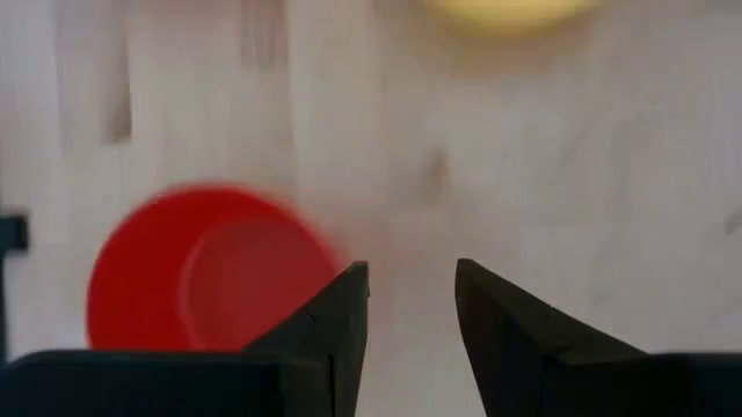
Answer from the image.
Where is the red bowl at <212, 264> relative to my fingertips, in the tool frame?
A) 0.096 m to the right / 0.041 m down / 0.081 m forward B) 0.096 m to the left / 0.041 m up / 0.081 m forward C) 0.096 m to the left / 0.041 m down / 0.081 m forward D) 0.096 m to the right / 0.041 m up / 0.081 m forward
C
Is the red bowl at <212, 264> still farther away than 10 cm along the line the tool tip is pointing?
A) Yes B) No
B
